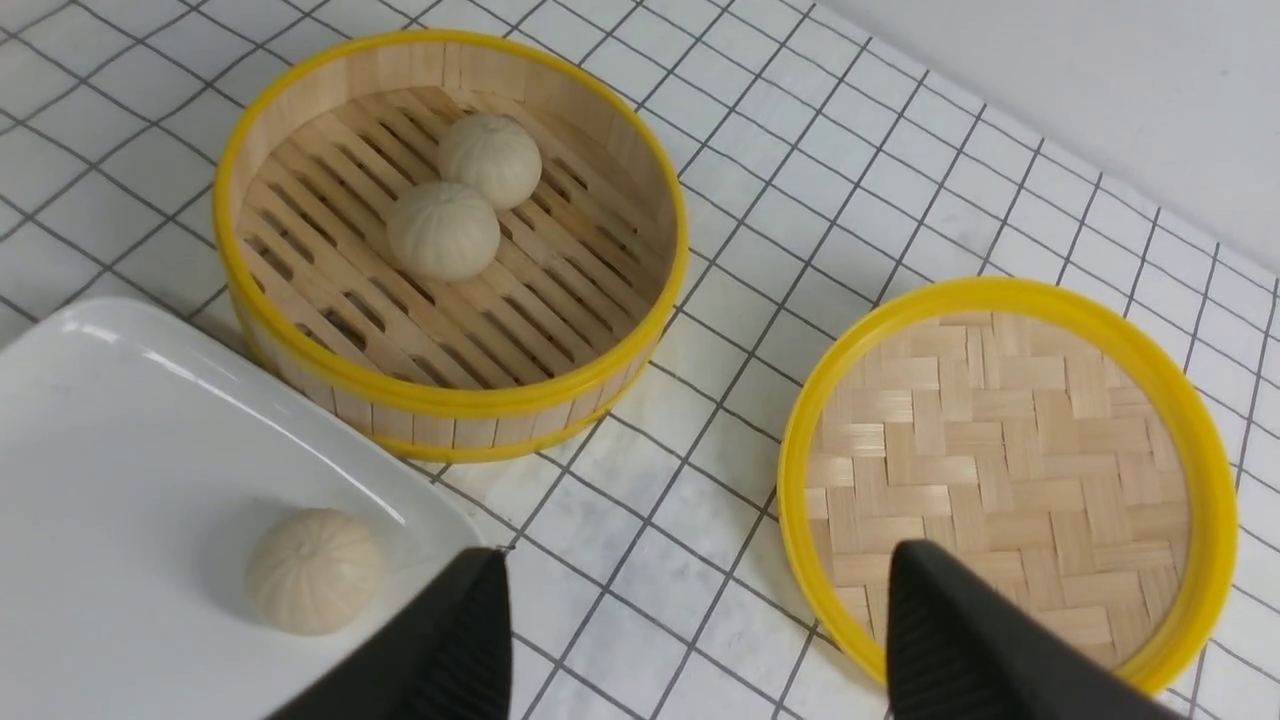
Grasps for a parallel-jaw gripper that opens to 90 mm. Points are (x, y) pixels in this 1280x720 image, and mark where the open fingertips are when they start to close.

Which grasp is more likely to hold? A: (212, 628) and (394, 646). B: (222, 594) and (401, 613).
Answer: B

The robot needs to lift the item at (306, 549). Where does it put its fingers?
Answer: [[227, 620], [403, 547]]

